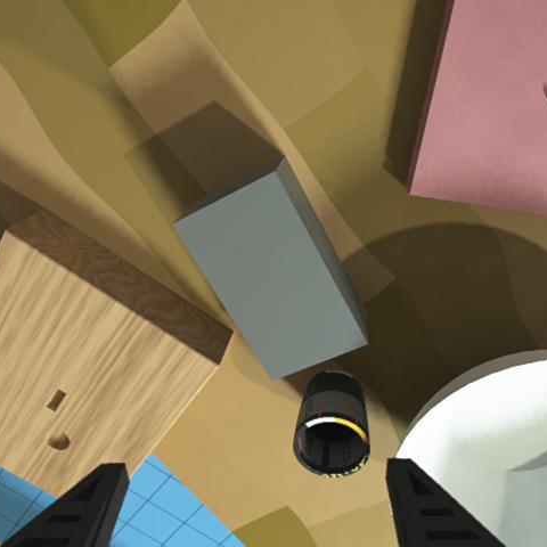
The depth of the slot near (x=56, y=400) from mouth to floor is 0.3 cm.
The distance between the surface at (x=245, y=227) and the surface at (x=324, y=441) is 10.4 cm.
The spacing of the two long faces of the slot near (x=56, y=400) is 0.4 cm.
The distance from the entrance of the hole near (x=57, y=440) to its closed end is 0.3 cm.
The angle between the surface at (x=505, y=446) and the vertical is 90 degrees.
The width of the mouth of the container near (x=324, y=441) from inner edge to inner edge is 2.7 cm.
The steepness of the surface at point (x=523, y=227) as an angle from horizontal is 0 degrees.
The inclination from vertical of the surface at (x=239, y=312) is 90 degrees.
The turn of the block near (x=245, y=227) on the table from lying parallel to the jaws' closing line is 63 degrees.
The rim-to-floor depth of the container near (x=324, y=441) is 3.1 cm.
